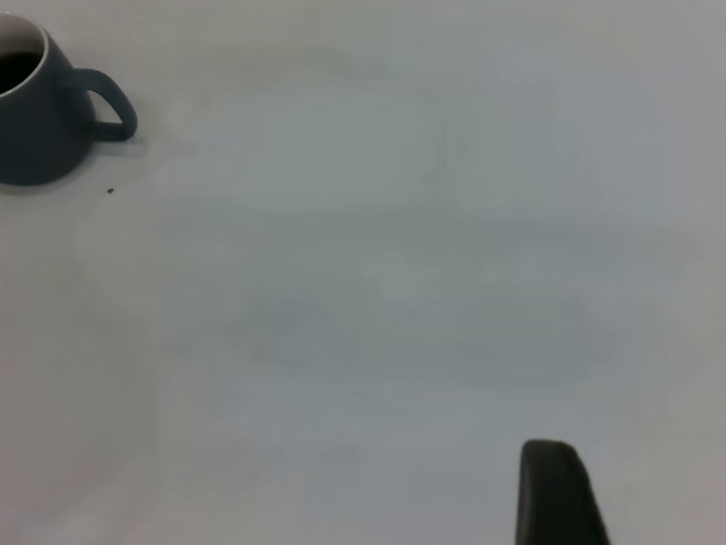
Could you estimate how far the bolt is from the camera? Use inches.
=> The camera can't see the bolt from here.
